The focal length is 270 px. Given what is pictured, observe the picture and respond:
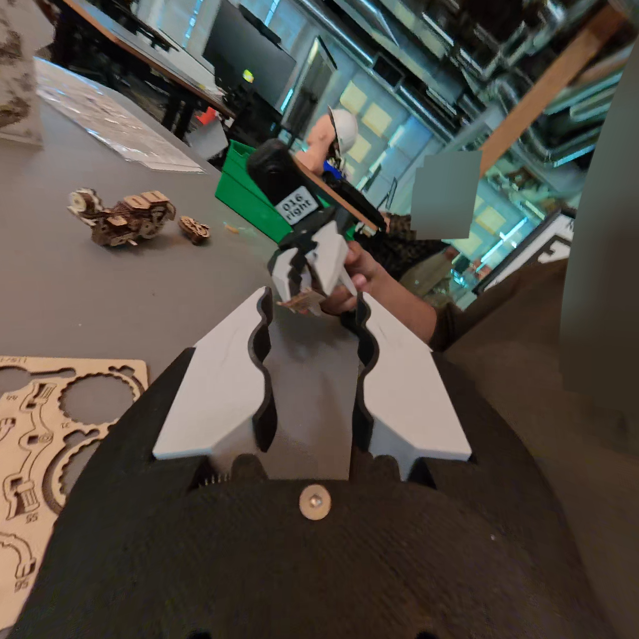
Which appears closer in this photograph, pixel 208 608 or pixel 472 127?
pixel 208 608

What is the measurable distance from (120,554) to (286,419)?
19.0cm

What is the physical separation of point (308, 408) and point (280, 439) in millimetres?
50

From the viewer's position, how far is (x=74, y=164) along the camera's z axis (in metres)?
0.309

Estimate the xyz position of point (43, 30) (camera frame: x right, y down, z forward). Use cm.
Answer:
(-159.8, -167.3, 155.2)

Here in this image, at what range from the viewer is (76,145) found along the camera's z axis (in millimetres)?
342

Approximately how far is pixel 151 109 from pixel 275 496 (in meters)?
4.557

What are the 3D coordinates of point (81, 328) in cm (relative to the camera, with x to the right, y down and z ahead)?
(-15.8, 0.6, 17.8)

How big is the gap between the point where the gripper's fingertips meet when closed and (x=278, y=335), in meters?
0.169

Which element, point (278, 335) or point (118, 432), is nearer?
point (118, 432)

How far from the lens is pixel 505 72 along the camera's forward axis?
3.095 m

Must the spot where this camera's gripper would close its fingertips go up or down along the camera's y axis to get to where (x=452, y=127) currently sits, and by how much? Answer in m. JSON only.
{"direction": "up", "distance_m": 3.462}

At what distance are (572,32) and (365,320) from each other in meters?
3.934

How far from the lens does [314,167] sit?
165.9cm

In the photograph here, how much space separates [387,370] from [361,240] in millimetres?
2052

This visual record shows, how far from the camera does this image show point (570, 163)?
3.298m

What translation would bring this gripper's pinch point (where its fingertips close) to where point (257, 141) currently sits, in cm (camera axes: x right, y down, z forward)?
(-70.5, -199.2, 287.6)

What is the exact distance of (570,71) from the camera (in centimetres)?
205.5

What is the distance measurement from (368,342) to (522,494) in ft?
0.193

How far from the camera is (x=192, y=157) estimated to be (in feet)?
2.032

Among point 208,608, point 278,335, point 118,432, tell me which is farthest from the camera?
point 278,335

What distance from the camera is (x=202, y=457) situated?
6.1cm

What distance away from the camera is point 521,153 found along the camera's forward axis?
11.046 feet

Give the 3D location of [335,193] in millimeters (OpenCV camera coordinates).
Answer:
(95, -754, 1604)

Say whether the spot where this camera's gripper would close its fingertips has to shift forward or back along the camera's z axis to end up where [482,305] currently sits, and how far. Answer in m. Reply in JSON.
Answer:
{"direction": "forward", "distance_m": 0.210}

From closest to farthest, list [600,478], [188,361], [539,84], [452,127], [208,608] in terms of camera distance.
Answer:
1. [208,608]
2. [188,361]
3. [600,478]
4. [539,84]
5. [452,127]
